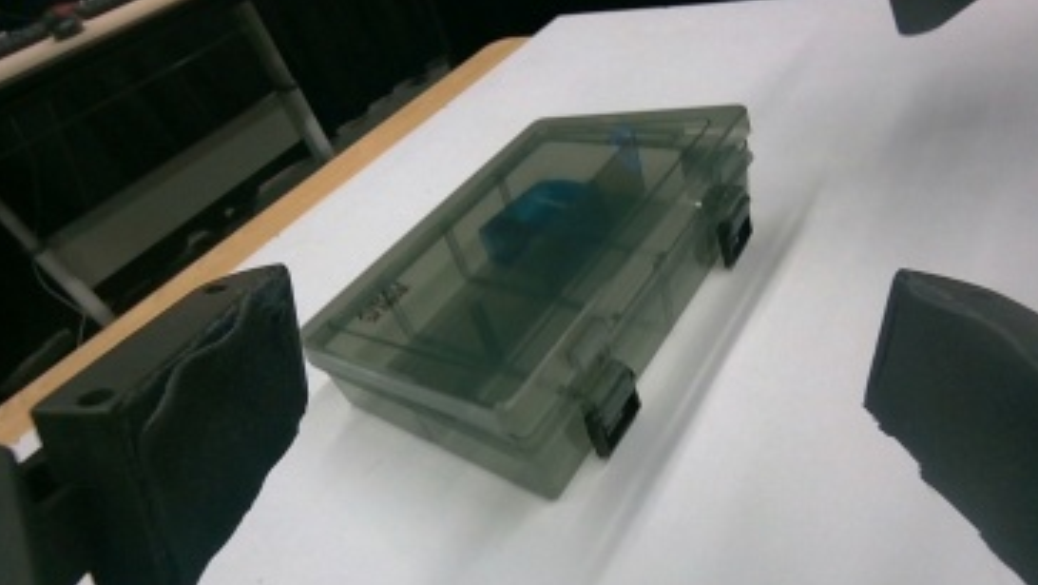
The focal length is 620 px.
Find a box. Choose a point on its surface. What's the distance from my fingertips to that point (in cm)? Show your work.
Where the fingertips would meet: at (596, 331), depth ≈ 11.2 cm
Box: at (543, 292), depth ≈ 30.4 cm
Forward = object depth − fingertip depth = 30.4 − 11.2 = 19.2 cm
Right of the fingertips ≈ -0.9 cm
Down from the fingertips ≈ -1.6 cm
Distance = √(forward² + right² + down²) = √(19.2² + (-0.9)² + (-1.6)²) = 19.3 cm
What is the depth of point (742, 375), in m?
0.252
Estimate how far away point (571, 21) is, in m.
0.667
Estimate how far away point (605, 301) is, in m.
0.228
